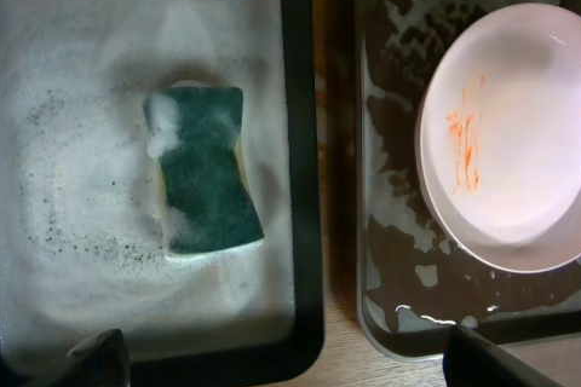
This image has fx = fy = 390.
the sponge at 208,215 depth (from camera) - 21 cm
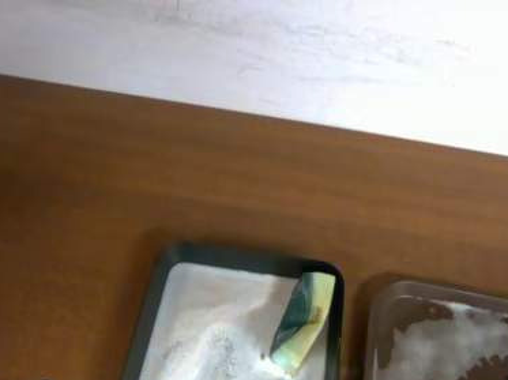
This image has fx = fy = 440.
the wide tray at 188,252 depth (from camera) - 46 cm
